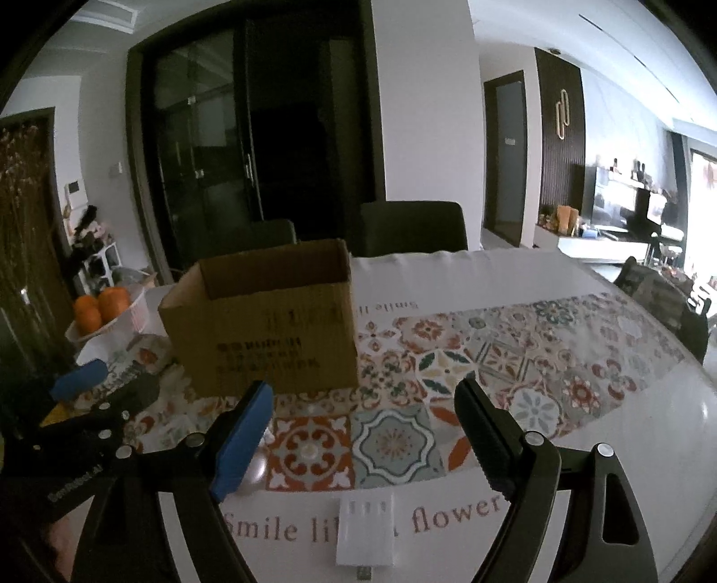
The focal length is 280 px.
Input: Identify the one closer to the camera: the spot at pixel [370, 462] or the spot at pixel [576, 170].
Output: Of the spot at pixel [370, 462] and the spot at pixel [576, 170], the shallower in depth is the spot at pixel [370, 462].
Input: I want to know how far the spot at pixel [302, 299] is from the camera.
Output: From where the picture was taken, the spot at pixel [302, 299] is about 269 mm away.
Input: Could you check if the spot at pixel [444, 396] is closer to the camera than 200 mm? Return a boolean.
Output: False
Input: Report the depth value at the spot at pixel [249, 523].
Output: From the lens, the spot at pixel [249, 523] is about 191 mm away.
